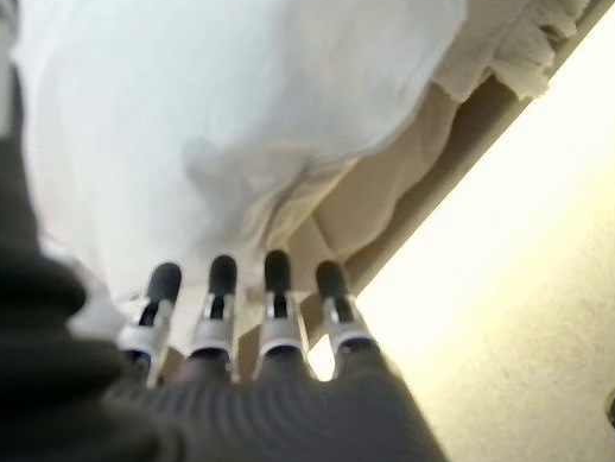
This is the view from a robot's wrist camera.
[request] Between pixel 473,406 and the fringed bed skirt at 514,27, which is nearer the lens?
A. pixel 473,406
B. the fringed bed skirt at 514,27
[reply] B. the fringed bed skirt at 514,27
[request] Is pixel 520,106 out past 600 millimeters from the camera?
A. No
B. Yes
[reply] A. No
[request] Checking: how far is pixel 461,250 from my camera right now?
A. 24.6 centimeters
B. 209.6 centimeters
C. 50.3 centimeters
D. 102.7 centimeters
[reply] C. 50.3 centimeters
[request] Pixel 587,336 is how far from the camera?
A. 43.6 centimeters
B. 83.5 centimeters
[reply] A. 43.6 centimeters
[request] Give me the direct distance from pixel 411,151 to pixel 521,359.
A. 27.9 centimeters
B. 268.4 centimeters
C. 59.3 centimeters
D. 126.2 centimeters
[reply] A. 27.9 centimeters
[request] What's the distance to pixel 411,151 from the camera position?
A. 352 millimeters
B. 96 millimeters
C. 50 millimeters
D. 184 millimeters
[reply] A. 352 millimeters
